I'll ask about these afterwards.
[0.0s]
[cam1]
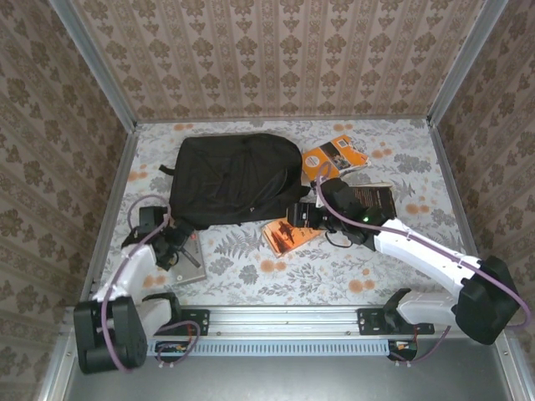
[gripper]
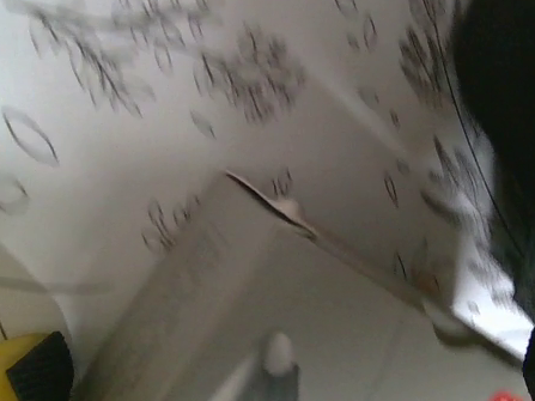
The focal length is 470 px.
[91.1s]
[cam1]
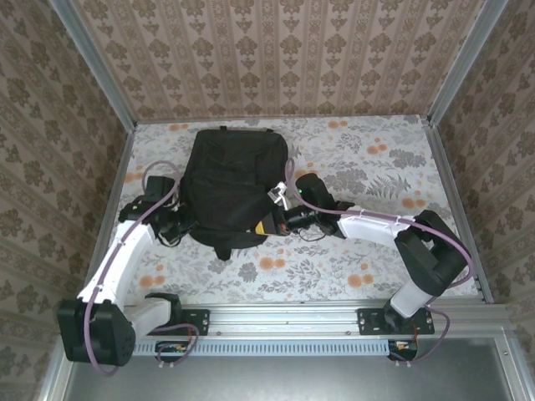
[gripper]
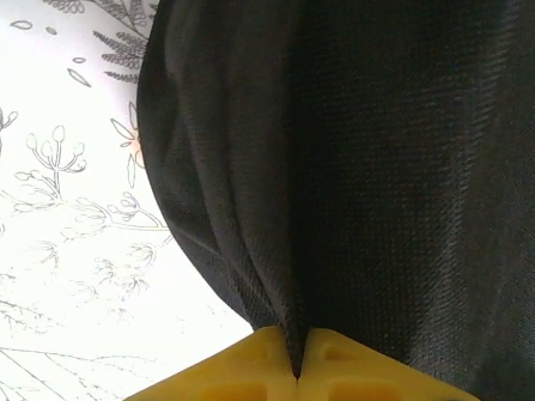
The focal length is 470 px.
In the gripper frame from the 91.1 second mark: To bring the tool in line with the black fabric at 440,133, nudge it right.
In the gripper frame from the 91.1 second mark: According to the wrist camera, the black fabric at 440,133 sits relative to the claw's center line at 0.04 metres up.
